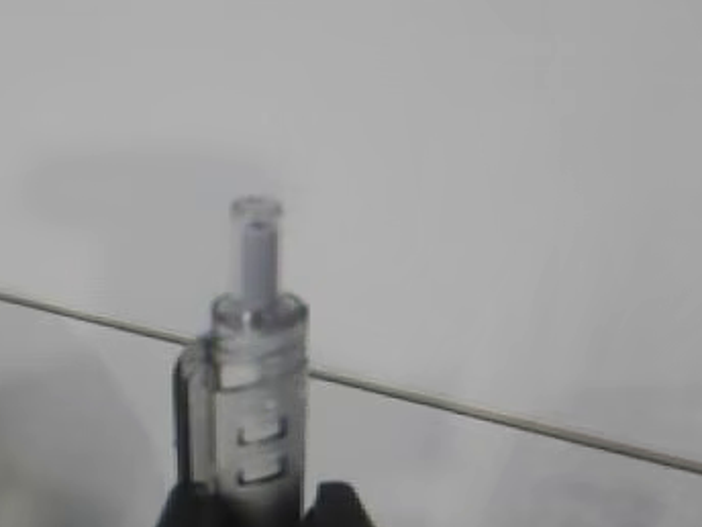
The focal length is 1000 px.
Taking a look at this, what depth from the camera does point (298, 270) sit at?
36.1cm

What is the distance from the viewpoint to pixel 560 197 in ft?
1.25

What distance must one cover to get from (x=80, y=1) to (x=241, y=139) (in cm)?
10.5

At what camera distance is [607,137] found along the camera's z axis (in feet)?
1.30

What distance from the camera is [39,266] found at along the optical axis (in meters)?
0.36

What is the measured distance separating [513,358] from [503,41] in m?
0.14

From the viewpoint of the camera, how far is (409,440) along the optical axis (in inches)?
12.83

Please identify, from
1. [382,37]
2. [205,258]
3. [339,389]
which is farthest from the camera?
[382,37]

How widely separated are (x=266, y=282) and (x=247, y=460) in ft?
0.06

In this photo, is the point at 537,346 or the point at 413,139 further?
the point at 413,139

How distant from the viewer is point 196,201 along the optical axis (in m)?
0.38

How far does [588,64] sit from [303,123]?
11.8 cm

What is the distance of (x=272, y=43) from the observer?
0.42m

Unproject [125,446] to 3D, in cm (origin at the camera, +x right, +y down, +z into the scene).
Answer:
(-7.4, 6.0, 32.1)

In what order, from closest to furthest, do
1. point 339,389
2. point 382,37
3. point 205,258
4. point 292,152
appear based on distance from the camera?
point 339,389 → point 205,258 → point 292,152 → point 382,37

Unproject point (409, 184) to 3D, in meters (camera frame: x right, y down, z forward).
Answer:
(0.022, -0.030, 0.383)

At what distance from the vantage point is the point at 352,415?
1.084 feet

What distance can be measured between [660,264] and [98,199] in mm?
206

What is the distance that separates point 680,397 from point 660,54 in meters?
0.15

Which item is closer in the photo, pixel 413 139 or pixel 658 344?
pixel 658 344

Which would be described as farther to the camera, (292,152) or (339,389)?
(292,152)

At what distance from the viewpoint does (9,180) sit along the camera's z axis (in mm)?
378

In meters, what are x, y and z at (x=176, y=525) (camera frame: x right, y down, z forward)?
(-0.018, 0.027, 0.101)
